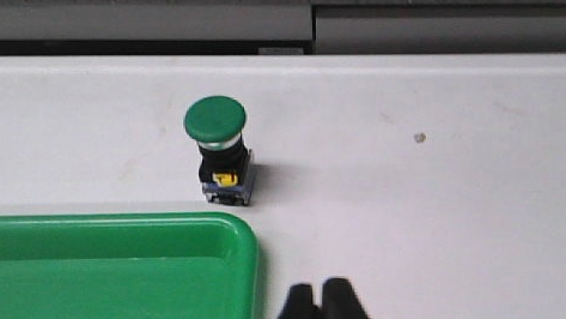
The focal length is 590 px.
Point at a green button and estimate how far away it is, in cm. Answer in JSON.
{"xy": [214, 119], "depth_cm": 35.7}
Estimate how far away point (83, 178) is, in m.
0.424
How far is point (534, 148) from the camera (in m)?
0.434
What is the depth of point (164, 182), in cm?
42.0
